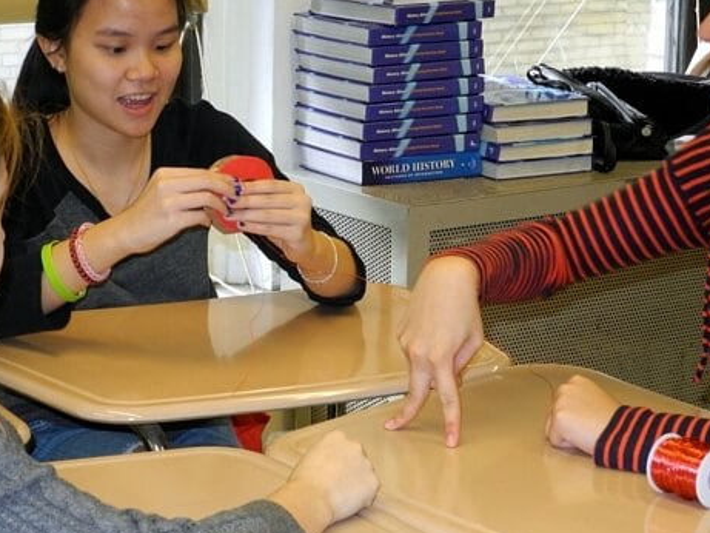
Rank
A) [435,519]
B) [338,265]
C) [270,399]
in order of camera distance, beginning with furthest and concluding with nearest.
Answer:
1. [338,265]
2. [270,399]
3. [435,519]

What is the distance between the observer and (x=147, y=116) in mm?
2364

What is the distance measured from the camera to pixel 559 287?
2085 millimetres

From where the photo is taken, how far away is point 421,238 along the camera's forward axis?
3.06 meters

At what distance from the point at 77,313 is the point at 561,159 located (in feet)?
4.74

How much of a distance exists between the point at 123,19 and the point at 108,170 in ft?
0.83

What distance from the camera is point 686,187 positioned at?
6.46 ft

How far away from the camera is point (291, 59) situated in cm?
333

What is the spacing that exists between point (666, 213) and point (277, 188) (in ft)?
1.86

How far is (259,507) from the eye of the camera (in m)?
1.39

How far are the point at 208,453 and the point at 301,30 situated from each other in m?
1.75

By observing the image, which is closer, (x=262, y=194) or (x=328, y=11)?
(x=262, y=194)

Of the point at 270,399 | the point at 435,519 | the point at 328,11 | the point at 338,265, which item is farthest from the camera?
the point at 328,11

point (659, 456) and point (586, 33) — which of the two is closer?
point (659, 456)

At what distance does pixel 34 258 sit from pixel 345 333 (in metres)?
0.47

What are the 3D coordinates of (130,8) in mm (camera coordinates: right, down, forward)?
(-362, -416, 2351)

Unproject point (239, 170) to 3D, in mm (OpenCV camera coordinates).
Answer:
(-175, -146, 2229)

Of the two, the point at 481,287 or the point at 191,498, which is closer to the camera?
the point at 191,498

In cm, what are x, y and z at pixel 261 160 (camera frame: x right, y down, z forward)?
(-15, -17, 234)

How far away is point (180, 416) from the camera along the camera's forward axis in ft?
6.00

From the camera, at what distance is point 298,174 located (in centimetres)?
334

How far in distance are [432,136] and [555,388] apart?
4.48 ft

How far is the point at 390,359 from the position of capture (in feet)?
6.70
